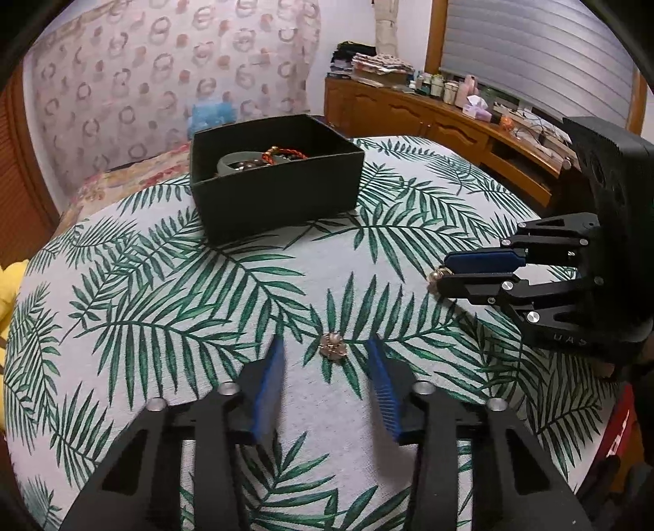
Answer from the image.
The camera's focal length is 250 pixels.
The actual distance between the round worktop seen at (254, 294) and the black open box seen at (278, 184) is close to 7.6 centimeters.
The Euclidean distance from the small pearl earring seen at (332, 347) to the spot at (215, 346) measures 6.6 centimeters.
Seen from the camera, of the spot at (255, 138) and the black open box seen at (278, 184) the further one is the spot at (255, 138).
